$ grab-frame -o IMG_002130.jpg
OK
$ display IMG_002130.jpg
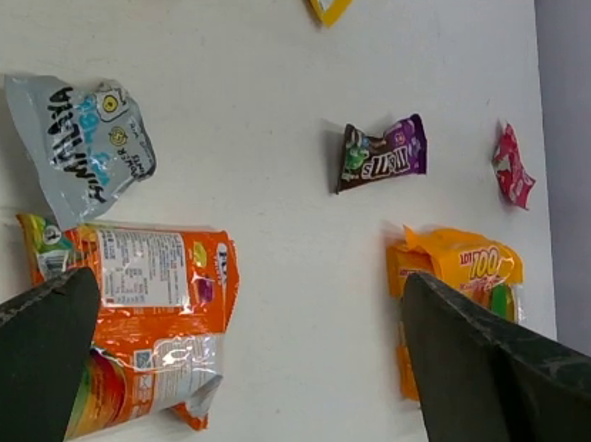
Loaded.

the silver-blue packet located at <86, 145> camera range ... 12.6 in
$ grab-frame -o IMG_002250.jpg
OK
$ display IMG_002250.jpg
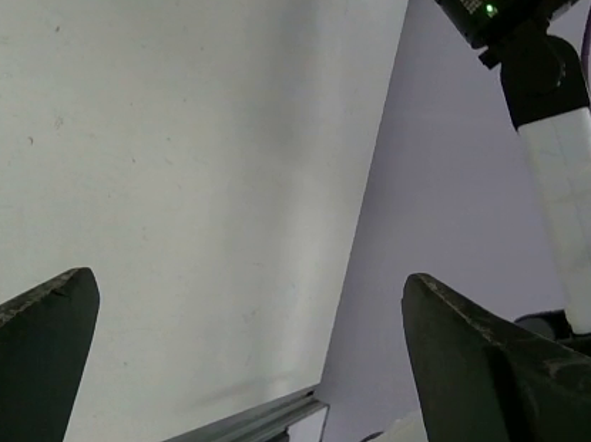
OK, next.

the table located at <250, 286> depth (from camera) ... 21.4 in
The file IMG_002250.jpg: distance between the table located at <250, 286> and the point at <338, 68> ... 11.2 in
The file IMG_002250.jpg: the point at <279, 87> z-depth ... 20.3 in
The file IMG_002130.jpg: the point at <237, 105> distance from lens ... 17.2 in
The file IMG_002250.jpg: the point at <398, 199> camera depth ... 36.5 in
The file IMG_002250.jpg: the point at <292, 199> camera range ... 23.9 in
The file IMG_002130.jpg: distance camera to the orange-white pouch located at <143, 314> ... 12.6 in
